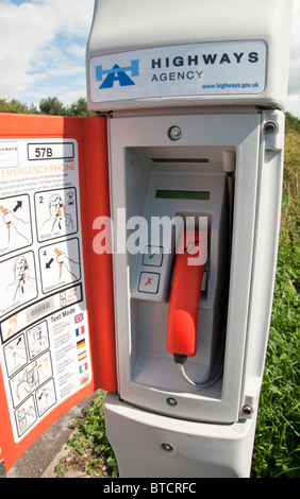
Q: Test: the red handset at pixel [186, 293] width greater than 34 millimetres? Return a boolean.
A: true
Q: What size is the white sticker at pixel [179, 72] along its longest edge (mm)?
A: roughly 237 millimetres
Q: Whats the length of the red handset at pixel [186, 293]
[mm]
A: roughly 205 millimetres
Q: which one closer to camera, the red handset at pixel [186, 293] or the white sticker at pixel [179, 72]?
A: the white sticker
